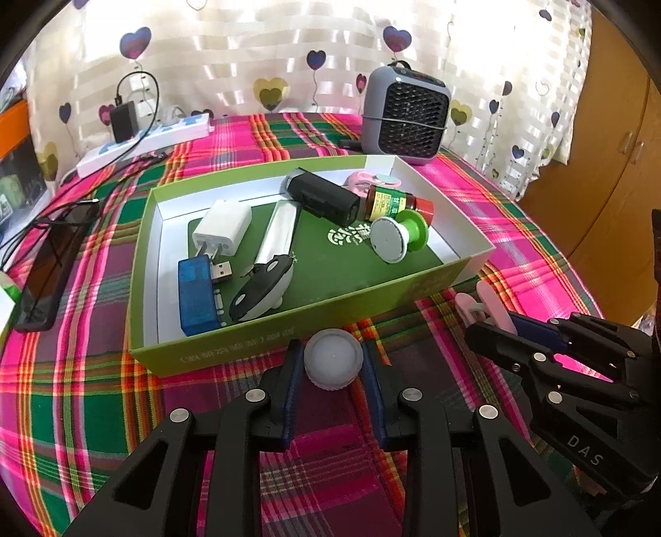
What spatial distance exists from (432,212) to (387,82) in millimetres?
172

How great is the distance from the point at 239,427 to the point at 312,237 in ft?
0.492

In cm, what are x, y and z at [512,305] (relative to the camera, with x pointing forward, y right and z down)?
(17.6, 15.5, 2.1)

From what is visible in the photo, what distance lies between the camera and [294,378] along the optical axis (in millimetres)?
90

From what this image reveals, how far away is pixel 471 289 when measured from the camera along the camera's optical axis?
18.1cm

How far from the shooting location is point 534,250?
0.237 metres

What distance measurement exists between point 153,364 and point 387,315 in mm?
136

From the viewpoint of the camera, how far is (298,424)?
0.363ft

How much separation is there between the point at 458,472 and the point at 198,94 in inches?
23.35

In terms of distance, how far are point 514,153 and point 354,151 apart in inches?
27.88

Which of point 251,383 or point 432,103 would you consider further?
point 432,103

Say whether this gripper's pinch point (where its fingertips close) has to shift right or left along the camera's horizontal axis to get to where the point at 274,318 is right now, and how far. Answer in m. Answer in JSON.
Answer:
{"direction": "left", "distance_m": 0.024}

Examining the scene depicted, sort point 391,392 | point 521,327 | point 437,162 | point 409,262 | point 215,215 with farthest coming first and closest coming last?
point 437,162 → point 409,262 → point 215,215 → point 521,327 → point 391,392

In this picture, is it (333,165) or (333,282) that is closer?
(333,282)

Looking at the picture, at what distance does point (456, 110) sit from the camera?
50.4cm

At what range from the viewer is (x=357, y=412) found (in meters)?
0.118

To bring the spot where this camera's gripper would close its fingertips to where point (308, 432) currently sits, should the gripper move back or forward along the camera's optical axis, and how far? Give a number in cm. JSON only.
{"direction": "back", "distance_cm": 2.2}

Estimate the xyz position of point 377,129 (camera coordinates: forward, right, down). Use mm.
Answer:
(262, 57, -181)

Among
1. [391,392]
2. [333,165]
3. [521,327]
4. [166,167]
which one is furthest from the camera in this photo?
[166,167]

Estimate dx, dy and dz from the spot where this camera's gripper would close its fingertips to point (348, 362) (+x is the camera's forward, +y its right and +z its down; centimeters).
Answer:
(-2.1, 0.8, 0.2)

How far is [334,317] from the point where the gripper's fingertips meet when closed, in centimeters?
1.6

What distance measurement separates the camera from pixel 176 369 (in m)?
0.108

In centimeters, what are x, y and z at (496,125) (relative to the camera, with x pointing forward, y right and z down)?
(60.0, 56.0, -52.1)

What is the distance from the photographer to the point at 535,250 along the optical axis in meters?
0.237

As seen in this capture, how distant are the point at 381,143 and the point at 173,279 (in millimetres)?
269

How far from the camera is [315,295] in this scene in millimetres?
159

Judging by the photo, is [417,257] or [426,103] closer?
[417,257]
